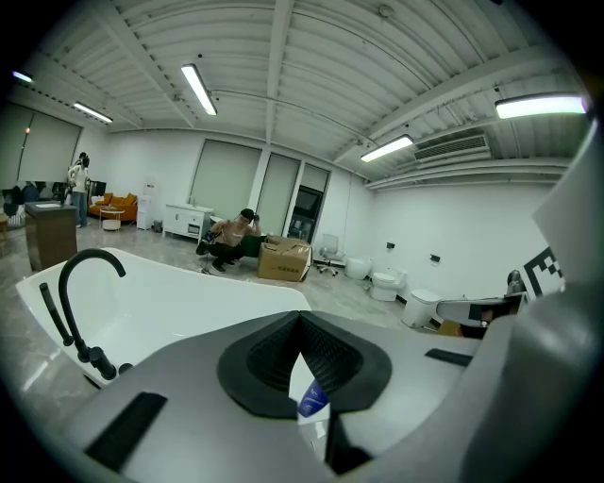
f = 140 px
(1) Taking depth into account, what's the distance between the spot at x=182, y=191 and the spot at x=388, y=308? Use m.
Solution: approximately 5.183 meters
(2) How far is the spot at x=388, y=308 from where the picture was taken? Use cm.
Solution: approximately 209.9 centimeters
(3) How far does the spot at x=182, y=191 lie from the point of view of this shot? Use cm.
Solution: approximately 292.0 centimeters
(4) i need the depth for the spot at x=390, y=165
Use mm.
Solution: approximately 2837 millimeters
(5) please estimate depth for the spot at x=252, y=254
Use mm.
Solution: approximately 3020 millimeters
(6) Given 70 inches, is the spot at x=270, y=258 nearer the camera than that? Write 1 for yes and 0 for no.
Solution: 0
